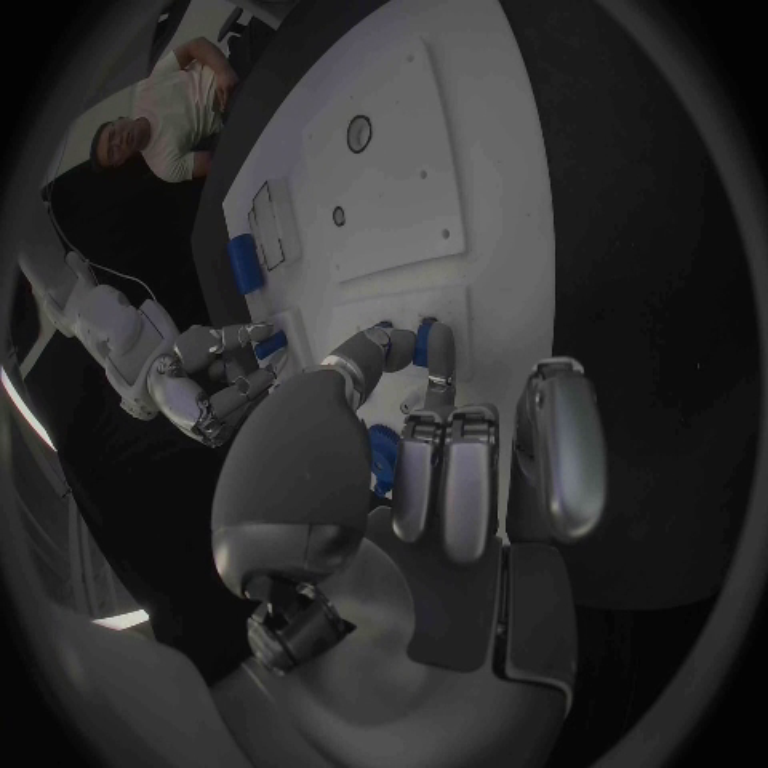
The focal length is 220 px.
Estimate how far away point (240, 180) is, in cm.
19.4
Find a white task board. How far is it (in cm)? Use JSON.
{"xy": [399, 196], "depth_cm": 11.0}
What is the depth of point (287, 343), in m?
0.236
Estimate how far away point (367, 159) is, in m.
0.109
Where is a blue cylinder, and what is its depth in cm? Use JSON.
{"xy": [244, 256], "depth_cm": 20.7}
